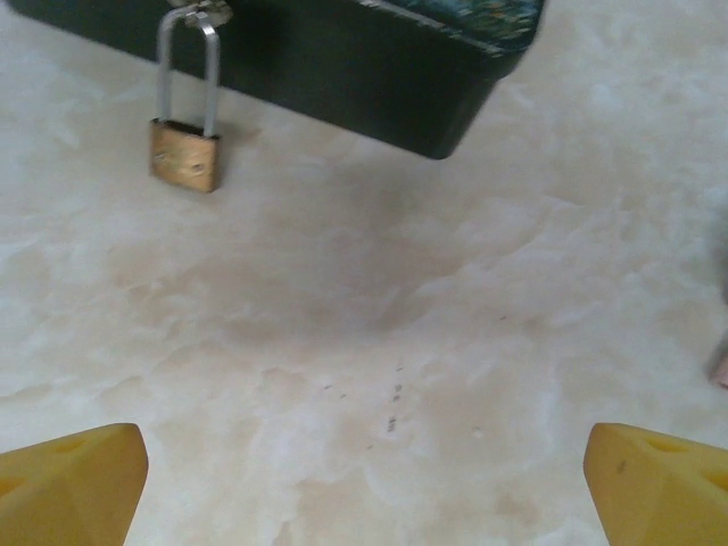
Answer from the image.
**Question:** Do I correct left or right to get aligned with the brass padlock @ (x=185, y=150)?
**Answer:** left

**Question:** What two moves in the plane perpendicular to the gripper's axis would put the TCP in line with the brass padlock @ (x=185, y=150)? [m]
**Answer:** 0.078m left; 0.038m up

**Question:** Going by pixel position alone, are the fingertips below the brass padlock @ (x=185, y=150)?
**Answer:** yes

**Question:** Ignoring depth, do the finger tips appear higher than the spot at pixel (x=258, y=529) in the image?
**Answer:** yes

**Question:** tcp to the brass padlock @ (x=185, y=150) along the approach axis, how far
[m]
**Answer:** 0.131m

